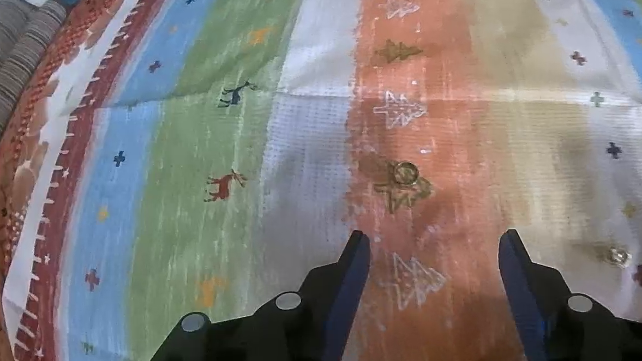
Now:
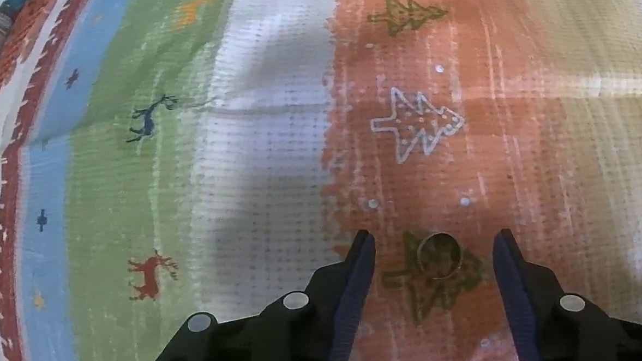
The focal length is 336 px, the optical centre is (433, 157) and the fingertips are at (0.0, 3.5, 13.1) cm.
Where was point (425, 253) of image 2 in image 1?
[399, 174]
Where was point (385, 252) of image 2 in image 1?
[377, 174]
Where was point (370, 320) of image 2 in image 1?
[365, 208]
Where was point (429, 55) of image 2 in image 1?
[409, 75]
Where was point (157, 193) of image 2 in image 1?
[239, 136]
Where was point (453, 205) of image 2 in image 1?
[416, 152]
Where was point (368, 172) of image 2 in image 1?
[370, 133]
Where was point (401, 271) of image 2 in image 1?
[385, 184]
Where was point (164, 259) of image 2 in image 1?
[237, 175]
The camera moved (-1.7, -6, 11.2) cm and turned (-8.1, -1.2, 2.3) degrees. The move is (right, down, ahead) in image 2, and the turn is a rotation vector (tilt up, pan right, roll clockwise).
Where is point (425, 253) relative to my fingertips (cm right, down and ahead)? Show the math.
Match in image 1: (399, 174)
Lens distortion: small
Corrected for the turn = (399, 174) rotated by (8.1, 1.2, -2.3) degrees = (406, 128)
Shift in y = 128 - 253 = -125 px
Pixels from centre = 128 - 157 = -29 px
Depth = (focal length * move down - pixels from centre * move ahead) / shift = (336 * (-6) - (-29) * 11.2) / (-125) = (-2016 - (-324.8)) / (-125) = -1691.2 / (-125) = 13.5 cm
Right of the camera = (x - centre x) * depth / focal length = (425 - 433) * 13.5 / 336 = -0.3 cm
Down from the camera = (y - centre y) * depth / focal length = (253 - 157) * 13.5 / 336 = 3.9 cm
From the fingertips = (right, down, depth) - fingertips = (-0.3, 3.9, 13.5) - (0.0, 3.5, 13.1) = (-0.3, 0.4, 0.4) cm
Would the fingertips close on that exact spot? yes
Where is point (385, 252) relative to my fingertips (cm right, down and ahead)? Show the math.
Match in image 1: (377, 174)
Lens distortion: small
Corrected for the turn = (377, 174) rotated by (8.1, 1.2, -2.3) degrees = (384, 129)
Shift in y = 129 - 252 = -123 px
Pixels from centre = 129 - 157 = -28 px
Depth = (focal length * move down - pixels from centre * move ahead) / shift = (336 * (-6) - (-28) * 11.2) / (-123) = (-2016 - (-313.6)) / (-123) = -1702.4 / (-123) = 13.8 cm
Right of the camera: about -2.1 cm
Down from the camera: about 4.1 cm
From the fingertips = (right, down, depth) - fingertips = (-2.1, 4.1, 13.8) - (0.0, 3.5, 13.1) = (-2.1, 0.6, 0.7) cm
Would the fingertips close on that exact spot? maybe
